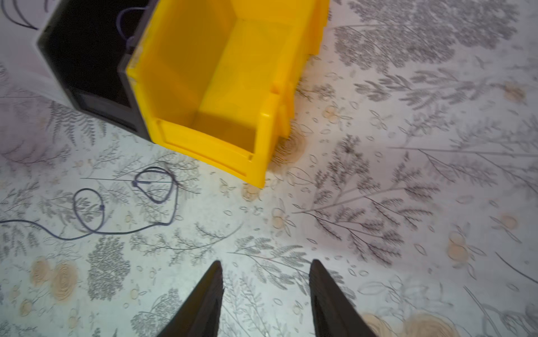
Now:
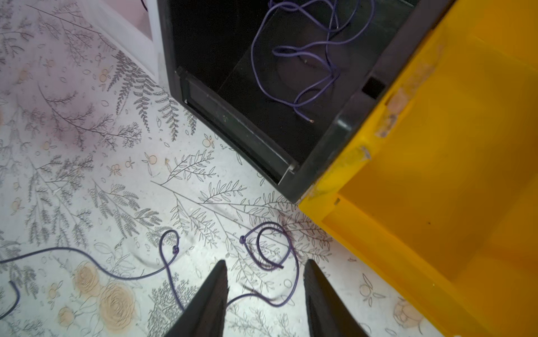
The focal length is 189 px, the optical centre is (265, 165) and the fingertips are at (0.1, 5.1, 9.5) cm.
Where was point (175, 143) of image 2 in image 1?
[94, 147]
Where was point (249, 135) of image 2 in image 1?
[117, 110]
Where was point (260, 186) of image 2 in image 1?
[150, 151]
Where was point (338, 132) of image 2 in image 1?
[122, 76]
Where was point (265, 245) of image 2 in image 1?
[159, 187]
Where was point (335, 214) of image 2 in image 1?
[165, 132]
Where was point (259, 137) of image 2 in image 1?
[119, 108]
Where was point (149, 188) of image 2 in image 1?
[79, 184]
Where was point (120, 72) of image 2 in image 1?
[53, 115]
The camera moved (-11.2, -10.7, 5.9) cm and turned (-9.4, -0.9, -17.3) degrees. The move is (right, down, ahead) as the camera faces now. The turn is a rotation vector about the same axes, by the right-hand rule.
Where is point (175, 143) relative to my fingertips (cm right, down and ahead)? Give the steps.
In image 1: (94, 147)
Lens distortion: small
Without the rotation = (94, 147) rotated by (9.4, 0.9, 17.3) degrees = (109, 63)
Parallax in y = 63 − 143 = -80 px
Pixels from centre = 63 − 165 = -102 px
Depth = (focal length × move down − pixels from centre × move ahead) / parallax = (189 × (-10.7) − (-102) × 5.9) / (-80) = (-2022.3 − (-601.8)) / (-80) = -1420.5 / (-80) = 17.8 cm
Right of the camera ≈ -8.6 cm
Down from the camera ≈ -1.9 cm
Offset = (right, down, depth) − fingertips = (-8.6, -1.9, 17.8) − (0.1, 5.1, 9.5) = (-8.7, -7.0, 8.3) cm
Between the fingers? no
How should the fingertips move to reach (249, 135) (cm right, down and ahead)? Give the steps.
In image 1: (117, 110)
Lens distortion: small
Without the rotation = (117, 110) rotated by (9.4, 0.9, 17.3) degrees = (139, 30)
Parallax in x = 139 − 249 = -110 px
Pixels from centre = 139 − 265 = -126 px
Depth = (focal length × move right − pixels from centre × move ahead) / parallax = (189 × (-11.2) − (-126) × 5.9) / (-110) = (-2116.8 − (-743.4)) / (-110) = -1373.4 / (-110) = 12.5 cm
Right of the camera ≈ -1.1 cm
Down from the camera ≈ -1.8 cm
Offset = (right, down, depth) − fingertips = (-1.1, -1.8, 12.5) − (0.1, 5.1, 9.5) = (-1.2, -6.9, 3.0) cm
Between the fingers? no
